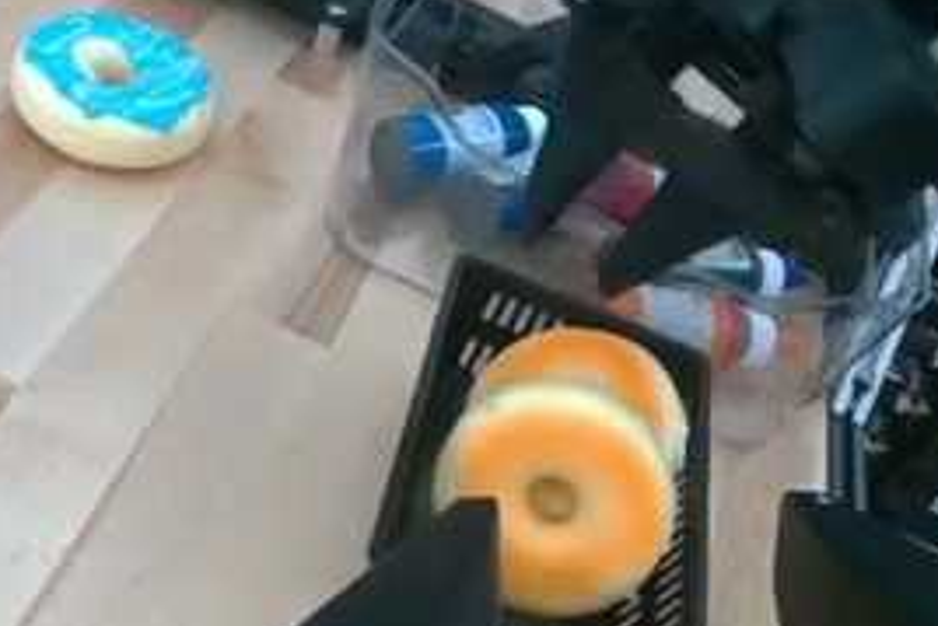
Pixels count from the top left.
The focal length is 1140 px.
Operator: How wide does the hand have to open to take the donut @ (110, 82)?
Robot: About 79 millimeters
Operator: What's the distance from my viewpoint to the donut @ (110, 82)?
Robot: About 475 millimeters
